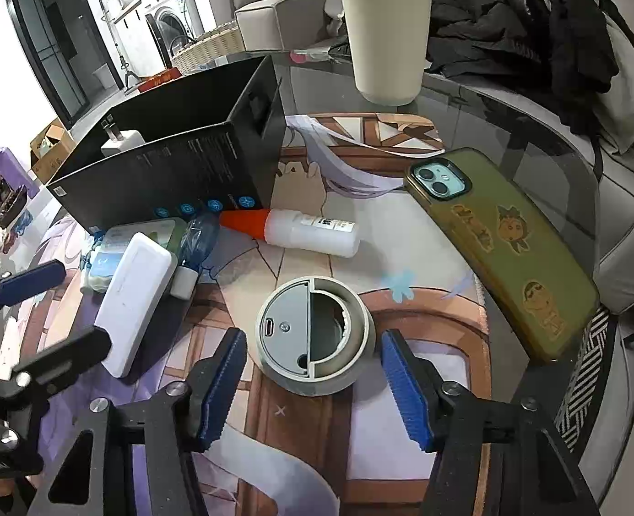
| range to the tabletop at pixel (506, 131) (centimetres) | 22.7 |
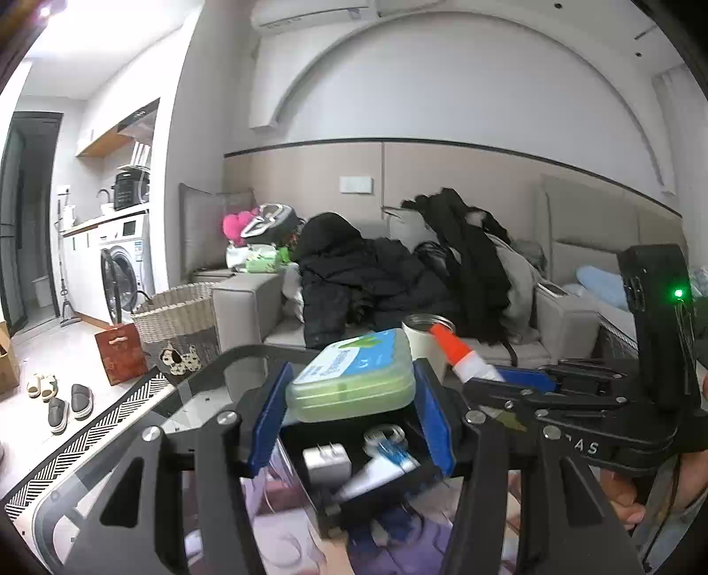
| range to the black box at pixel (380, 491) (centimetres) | 19.8 |
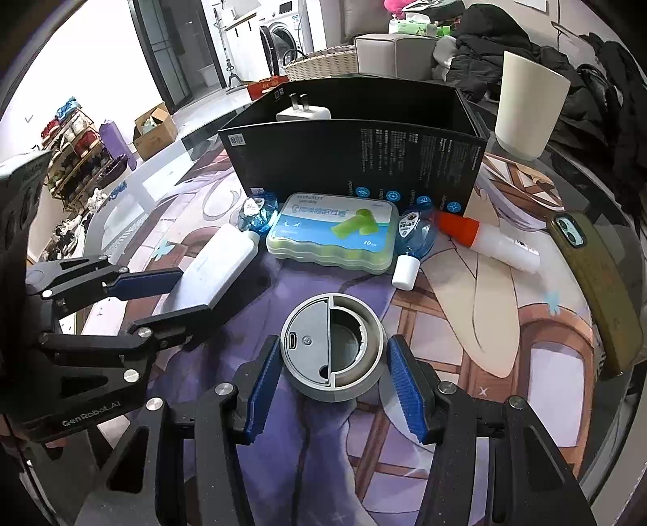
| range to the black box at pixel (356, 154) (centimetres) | 13.6 |
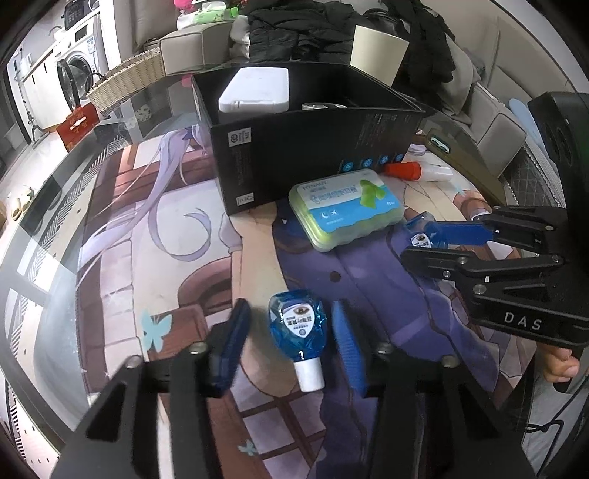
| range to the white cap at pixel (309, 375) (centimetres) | 10.0 |
